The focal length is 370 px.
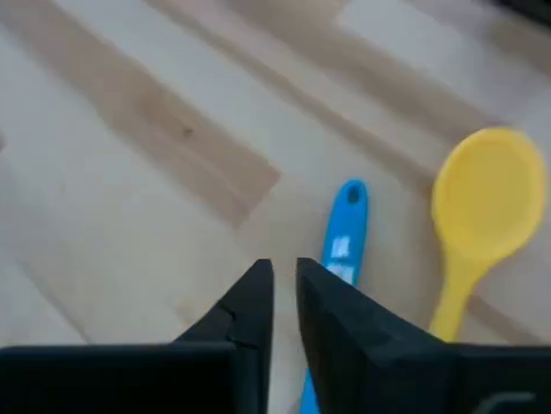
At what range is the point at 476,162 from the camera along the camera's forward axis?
0.178m

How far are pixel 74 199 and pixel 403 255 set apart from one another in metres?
0.183

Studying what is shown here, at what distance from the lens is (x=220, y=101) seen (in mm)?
214

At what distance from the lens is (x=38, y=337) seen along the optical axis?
0.627 ft

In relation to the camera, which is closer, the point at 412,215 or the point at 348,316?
the point at 348,316

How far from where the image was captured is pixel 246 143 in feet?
0.676

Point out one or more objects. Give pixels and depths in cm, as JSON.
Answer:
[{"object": "yellow spoon", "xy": [480, 207], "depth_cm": 17.2}, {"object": "blue spoon", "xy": [343, 248], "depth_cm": 17.3}]

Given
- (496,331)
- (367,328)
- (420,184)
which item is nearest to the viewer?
(367,328)

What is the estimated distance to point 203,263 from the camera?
0.191 m

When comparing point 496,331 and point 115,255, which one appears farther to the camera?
point 115,255

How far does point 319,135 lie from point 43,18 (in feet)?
0.698

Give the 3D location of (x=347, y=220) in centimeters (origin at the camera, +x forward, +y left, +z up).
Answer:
(17.7, -3.3, -0.6)

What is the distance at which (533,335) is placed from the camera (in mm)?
167

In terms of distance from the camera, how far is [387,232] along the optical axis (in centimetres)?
18.5

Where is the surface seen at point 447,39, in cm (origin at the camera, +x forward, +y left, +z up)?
(20.8, -9.3, 9.1)

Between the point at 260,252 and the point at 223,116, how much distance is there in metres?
0.081

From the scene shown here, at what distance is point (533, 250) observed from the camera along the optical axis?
0.176 metres

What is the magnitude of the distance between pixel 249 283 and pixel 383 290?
0.112 meters
